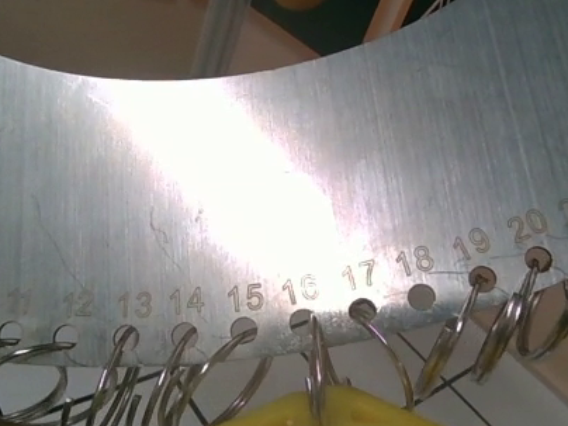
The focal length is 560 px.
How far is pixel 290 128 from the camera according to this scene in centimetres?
9.8

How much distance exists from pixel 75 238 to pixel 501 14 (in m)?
0.09

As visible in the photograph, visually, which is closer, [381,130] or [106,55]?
[381,130]

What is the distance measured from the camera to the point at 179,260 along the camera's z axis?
0.304ft

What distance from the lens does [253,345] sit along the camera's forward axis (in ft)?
0.29

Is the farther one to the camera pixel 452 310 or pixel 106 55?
pixel 106 55

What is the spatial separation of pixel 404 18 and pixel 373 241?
56.7cm

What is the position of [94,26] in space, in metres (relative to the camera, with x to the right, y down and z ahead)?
(-0.236, -0.235, 0.707)

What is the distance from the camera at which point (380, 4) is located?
0.62 metres

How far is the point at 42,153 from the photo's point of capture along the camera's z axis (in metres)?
0.10

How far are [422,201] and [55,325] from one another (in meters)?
0.06

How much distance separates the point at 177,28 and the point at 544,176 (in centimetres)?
76.2

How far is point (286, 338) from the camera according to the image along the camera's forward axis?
0.292ft

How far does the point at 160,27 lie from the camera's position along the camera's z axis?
2.510ft

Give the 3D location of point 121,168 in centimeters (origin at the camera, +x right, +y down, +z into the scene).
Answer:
(-2.8, -0.8, 9.7)

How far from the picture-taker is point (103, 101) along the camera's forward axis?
10.0 centimetres

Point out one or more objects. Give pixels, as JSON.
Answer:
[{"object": "keyring", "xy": [317, 383]}]
